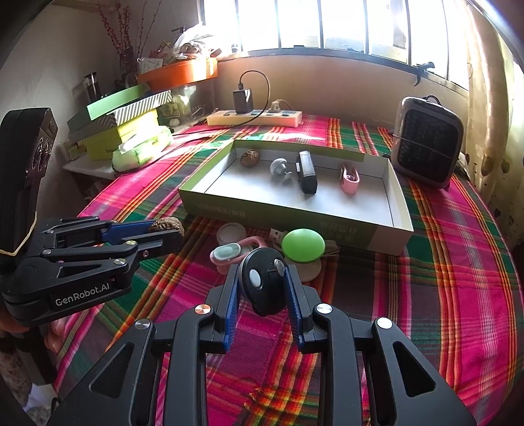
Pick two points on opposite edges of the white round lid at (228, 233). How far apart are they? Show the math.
Actual size ≈ 2.7 cm
Edges: (216, 236), (245, 229)
Size in pixels = √((245 − 216)² + (236 − 229)²) = 30 px
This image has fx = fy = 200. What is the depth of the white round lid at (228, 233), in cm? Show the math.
Depth = focal length × actual size / size in pixels = 200 × 2.7 / 30 = 18.0 cm
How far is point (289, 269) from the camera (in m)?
0.111
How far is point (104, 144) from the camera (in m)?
0.413
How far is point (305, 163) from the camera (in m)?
0.242
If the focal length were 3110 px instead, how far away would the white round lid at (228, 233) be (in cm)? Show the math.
Depth = focal length × actual size / size in pixels = 3110 × 2.7 / 30 = 279.9 cm
